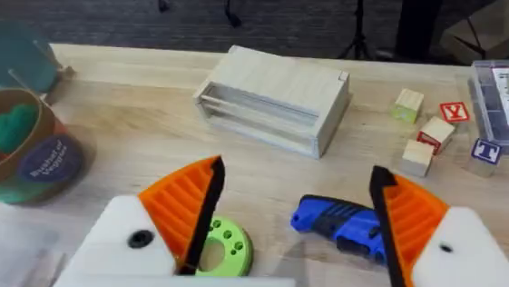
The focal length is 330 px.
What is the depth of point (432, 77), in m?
0.483
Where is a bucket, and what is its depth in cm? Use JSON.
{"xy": [36, 171], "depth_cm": 40.2}
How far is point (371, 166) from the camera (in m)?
0.418
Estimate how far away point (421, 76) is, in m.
0.487
